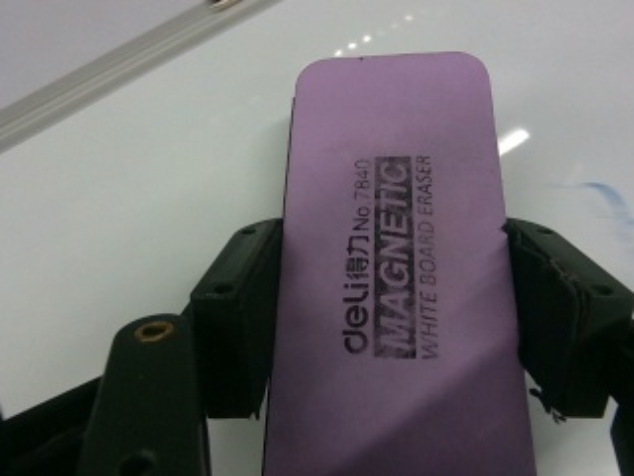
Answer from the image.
what's the real distance the surface at x=12, y=274 to the surface at x=486, y=165 ~143 mm
Depth to the surface at x=486, y=165, please. ~88 mm
Find out if the surface at x=512, y=129 is farther than 50 mm from the camera
Return a boolean. True
Need to know the nearer one: the surface at x=12, y=274 or the surface at x=345, y=203. The surface at x=345, y=203
